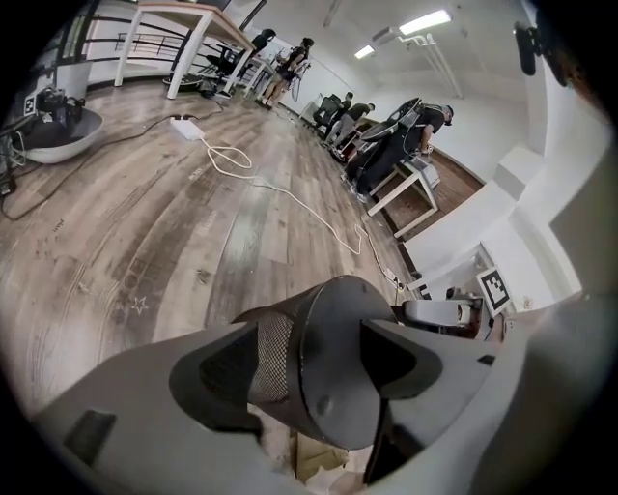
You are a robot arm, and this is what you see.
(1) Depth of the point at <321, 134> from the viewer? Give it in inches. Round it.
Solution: Close to 147 in.
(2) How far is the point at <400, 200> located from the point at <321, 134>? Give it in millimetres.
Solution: My estimate is 3253 mm.
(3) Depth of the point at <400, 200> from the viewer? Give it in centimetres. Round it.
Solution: 218 cm from the camera.
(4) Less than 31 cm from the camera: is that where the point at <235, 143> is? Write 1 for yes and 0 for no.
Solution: 0
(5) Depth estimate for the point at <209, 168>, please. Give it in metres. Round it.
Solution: About 0.49 m from the camera.
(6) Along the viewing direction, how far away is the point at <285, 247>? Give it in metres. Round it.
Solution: 0.53 m.
